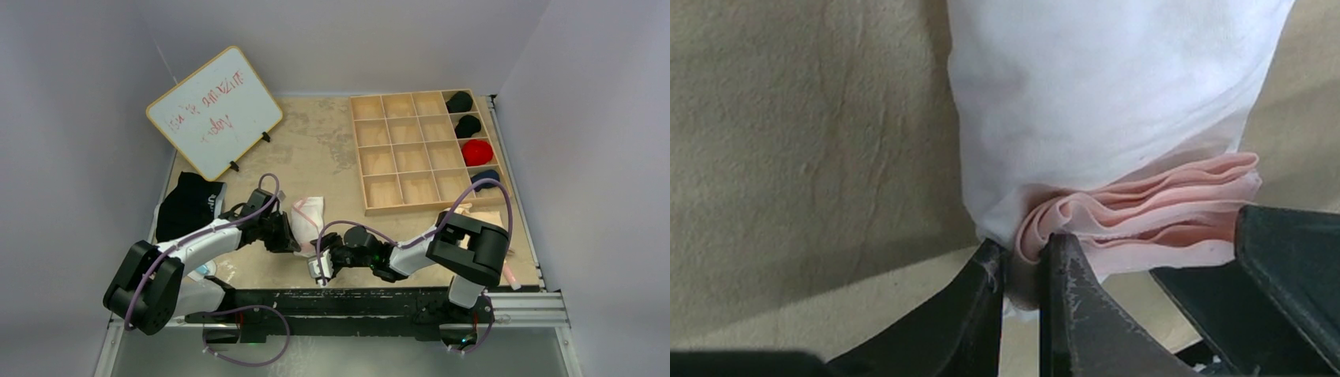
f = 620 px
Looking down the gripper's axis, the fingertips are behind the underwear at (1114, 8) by 0.7 inches.
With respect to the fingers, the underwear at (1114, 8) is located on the right.
